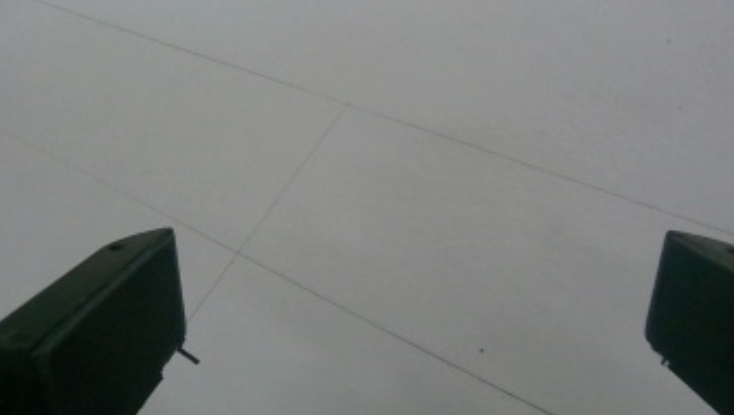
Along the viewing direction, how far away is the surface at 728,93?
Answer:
Around 217mm.
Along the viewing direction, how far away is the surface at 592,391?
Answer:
Around 162mm.
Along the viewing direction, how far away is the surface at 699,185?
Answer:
Around 196mm.
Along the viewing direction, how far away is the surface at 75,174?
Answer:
Around 247mm.
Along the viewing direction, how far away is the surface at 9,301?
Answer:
Around 213mm.
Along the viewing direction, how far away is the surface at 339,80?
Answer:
Around 255mm.
